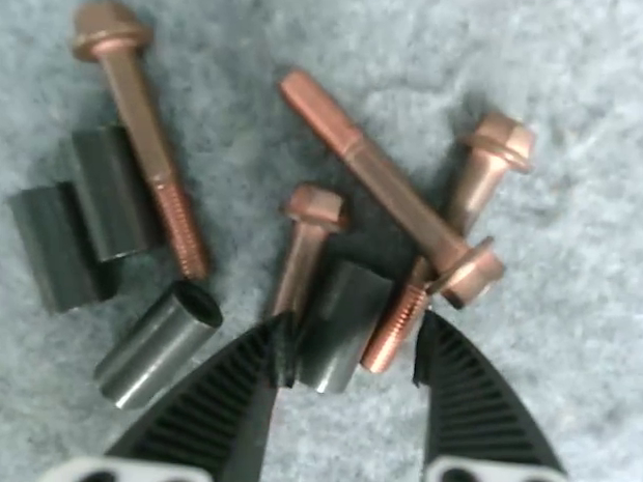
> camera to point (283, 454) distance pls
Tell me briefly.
The depth is 0.138 m.
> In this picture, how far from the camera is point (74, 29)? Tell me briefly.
That's 0.134 m.
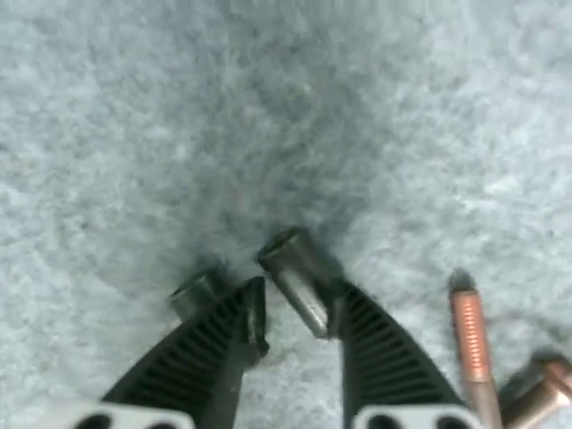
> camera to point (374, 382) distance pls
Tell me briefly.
The depth is 0.084 m.
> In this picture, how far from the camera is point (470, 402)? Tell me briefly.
That's 0.135 m.
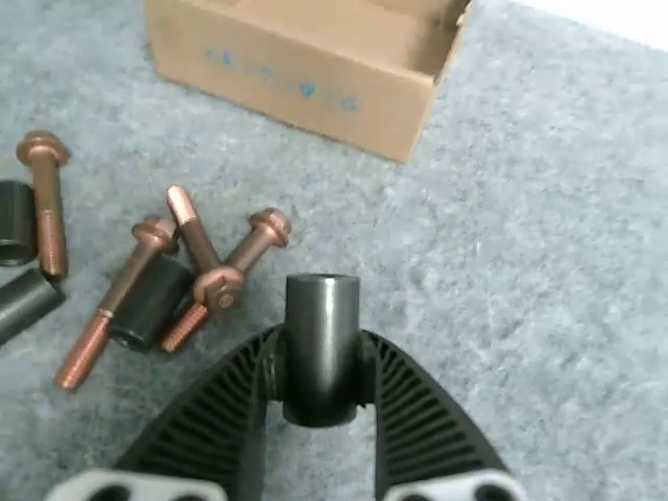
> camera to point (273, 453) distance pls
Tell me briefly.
The depth is 0.166 m.
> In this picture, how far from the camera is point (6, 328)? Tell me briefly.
That's 0.170 m.
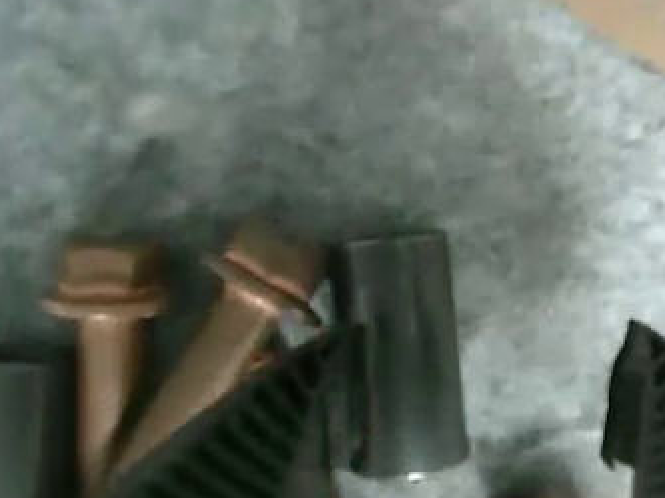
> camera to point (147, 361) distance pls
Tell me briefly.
The depth is 0.144 m.
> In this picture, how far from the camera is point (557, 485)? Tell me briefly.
That's 0.143 m.
